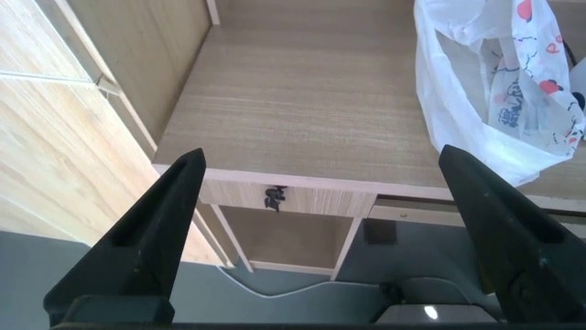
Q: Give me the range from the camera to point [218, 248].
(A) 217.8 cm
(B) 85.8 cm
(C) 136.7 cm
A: B
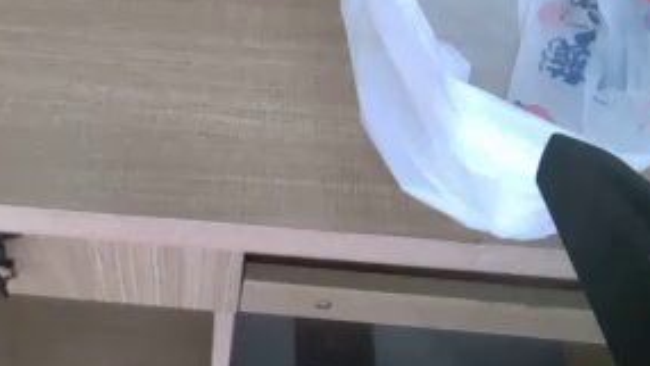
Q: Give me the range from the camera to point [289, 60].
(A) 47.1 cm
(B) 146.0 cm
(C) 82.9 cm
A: A
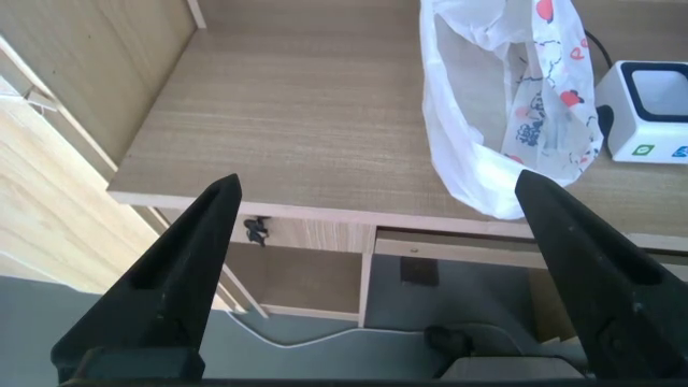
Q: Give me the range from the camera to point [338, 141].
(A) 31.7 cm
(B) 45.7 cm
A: B
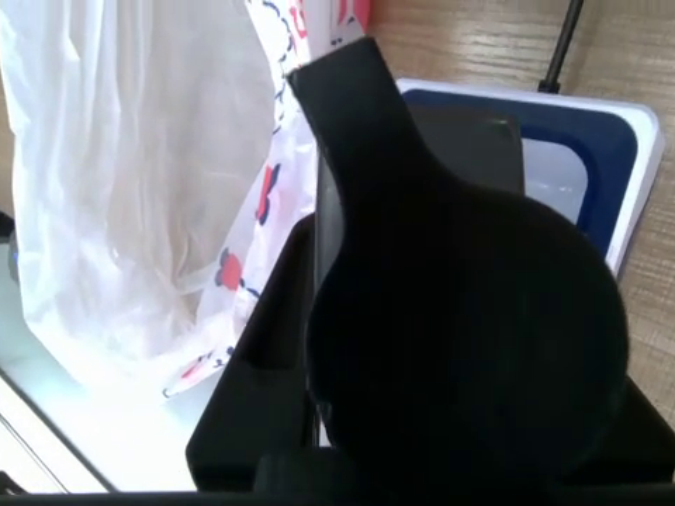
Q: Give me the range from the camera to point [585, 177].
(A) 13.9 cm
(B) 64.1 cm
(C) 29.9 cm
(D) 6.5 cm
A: A
